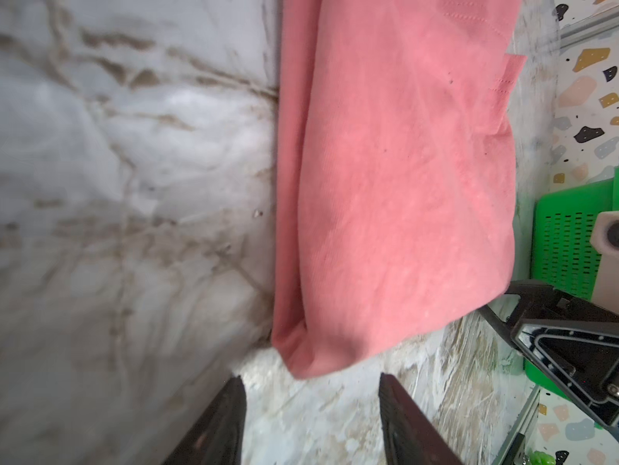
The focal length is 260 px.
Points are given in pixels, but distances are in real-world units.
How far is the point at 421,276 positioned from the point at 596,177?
2.341 ft

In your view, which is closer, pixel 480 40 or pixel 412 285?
pixel 412 285

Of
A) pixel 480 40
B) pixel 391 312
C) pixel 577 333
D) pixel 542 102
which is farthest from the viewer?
pixel 542 102

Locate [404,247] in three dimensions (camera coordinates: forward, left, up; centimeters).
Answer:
(10.9, -4.0, -0.6)

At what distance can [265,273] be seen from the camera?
102mm

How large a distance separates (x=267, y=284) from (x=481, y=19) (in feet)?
0.598

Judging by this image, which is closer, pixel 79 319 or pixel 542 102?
pixel 79 319

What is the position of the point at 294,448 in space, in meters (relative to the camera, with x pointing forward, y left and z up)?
(0.114, 0.006, -0.091)

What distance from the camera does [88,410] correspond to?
6.8 cm

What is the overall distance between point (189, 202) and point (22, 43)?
46 millimetres

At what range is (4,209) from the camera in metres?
0.059

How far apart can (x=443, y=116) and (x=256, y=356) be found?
13.8 centimetres

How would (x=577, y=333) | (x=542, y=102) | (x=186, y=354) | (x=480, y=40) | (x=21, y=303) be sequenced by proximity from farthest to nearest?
(x=542, y=102)
(x=577, y=333)
(x=480, y=40)
(x=186, y=354)
(x=21, y=303)

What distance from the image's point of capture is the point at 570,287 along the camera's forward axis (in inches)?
15.27

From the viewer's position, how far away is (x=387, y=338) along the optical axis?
10.8cm

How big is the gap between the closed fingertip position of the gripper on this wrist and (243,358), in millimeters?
28

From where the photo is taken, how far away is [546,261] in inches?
16.42

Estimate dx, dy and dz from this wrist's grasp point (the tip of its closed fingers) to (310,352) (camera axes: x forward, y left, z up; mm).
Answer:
(2, 0, 14)

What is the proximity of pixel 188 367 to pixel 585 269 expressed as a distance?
0.534 m

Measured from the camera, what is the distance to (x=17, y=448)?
2.37 inches

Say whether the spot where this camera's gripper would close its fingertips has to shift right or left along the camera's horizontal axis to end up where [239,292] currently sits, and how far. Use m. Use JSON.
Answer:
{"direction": "left", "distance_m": 0.026}

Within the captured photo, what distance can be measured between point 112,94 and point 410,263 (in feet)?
0.379

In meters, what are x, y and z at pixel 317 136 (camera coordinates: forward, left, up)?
(0.091, -0.003, 0.031)

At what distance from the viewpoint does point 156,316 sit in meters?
0.078

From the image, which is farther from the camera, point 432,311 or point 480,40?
point 480,40

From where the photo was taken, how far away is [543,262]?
421 millimetres

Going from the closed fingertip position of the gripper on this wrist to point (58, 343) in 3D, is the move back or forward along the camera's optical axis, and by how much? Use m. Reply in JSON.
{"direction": "back", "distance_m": 0.027}
